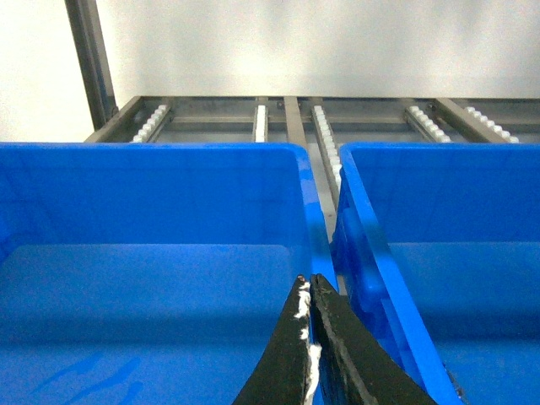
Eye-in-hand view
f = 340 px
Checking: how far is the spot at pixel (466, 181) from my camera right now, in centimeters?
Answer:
44 cm, roughly.
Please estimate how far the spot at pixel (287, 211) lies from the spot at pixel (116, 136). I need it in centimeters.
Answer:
I get 61 cm.
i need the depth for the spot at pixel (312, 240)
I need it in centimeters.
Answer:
About 28 cm from the camera.
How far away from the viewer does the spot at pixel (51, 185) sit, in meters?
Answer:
About 0.43 m from the camera.
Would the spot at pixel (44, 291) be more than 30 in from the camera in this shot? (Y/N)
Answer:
N.
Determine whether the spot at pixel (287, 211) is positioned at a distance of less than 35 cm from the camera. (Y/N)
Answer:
N.
